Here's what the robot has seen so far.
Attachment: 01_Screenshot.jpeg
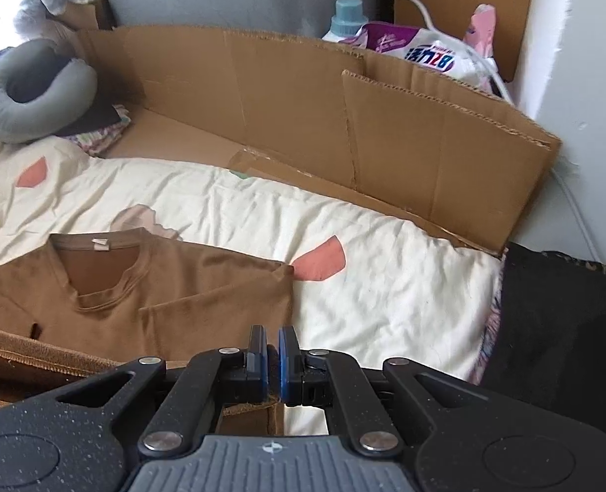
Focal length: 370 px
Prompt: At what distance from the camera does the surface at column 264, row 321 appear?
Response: 42.1cm

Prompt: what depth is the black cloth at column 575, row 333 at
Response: 27.4cm

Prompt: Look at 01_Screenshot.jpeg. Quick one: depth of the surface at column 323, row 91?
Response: 44.0cm

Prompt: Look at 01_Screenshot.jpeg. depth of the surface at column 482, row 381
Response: 27.2cm

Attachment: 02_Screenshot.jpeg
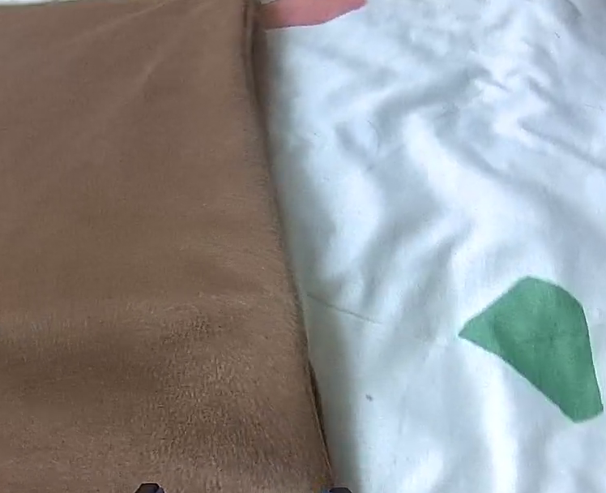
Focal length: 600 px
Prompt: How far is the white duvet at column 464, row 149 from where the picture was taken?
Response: 26.1cm

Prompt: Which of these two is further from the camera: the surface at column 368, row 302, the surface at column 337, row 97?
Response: the surface at column 337, row 97

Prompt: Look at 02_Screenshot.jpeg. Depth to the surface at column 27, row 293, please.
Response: 20.8cm

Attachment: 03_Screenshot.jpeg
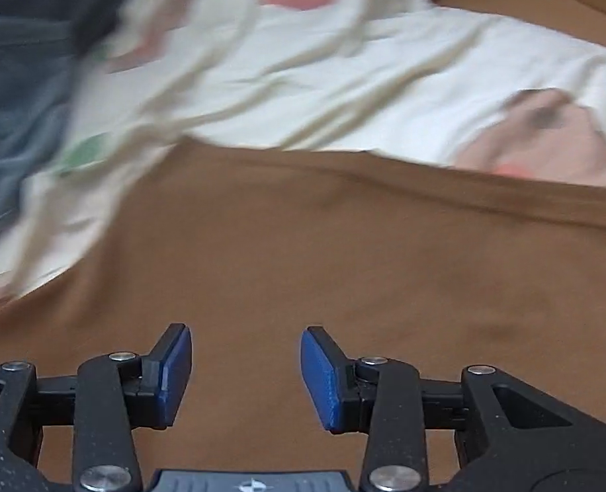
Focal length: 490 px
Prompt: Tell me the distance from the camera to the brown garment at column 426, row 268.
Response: 28.7cm

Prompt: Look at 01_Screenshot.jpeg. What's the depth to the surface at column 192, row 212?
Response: 53.1cm

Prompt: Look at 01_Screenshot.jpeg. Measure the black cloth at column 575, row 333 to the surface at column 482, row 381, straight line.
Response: 11.4cm

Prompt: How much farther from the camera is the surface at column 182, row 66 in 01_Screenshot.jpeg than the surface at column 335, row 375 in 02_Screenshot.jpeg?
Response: 37.3cm

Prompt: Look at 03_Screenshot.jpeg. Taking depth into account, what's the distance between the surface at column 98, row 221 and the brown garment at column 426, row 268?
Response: 27.0cm

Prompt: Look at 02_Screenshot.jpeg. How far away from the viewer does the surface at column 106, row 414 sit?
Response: 17.9cm

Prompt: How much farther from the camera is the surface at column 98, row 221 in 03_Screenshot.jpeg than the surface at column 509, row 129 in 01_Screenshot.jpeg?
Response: 9.9cm

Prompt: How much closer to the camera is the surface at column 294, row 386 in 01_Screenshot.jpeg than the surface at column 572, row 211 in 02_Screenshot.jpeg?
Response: 13.9cm

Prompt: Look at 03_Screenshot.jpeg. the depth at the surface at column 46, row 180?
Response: 39.1cm

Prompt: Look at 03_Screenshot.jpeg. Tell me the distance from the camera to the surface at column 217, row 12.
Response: 47.6cm

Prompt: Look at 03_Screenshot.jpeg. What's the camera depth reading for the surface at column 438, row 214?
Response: 30.6cm

